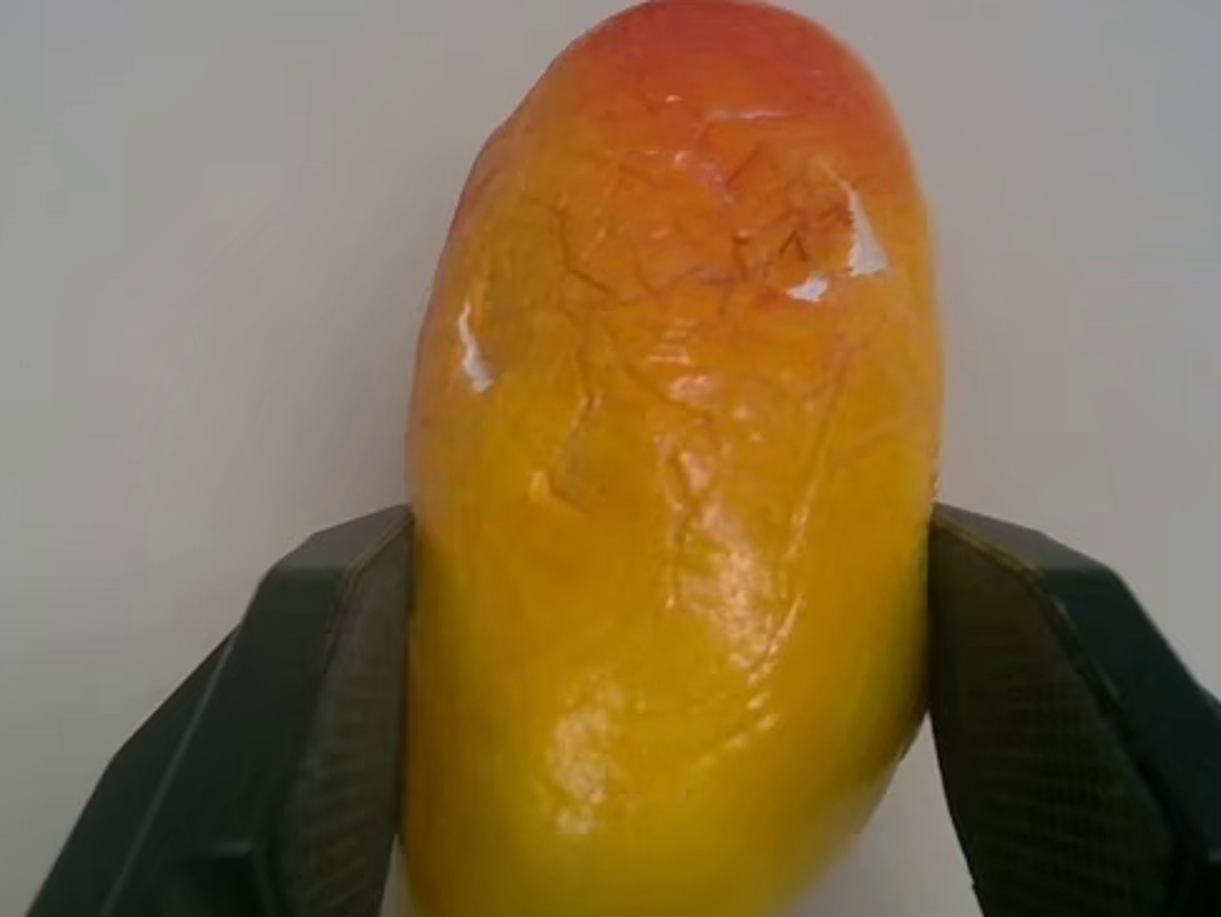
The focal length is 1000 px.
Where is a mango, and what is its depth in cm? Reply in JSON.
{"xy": [674, 408], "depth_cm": 7.7}
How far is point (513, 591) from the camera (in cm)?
7.7
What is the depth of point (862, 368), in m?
0.082
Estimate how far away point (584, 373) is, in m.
0.079
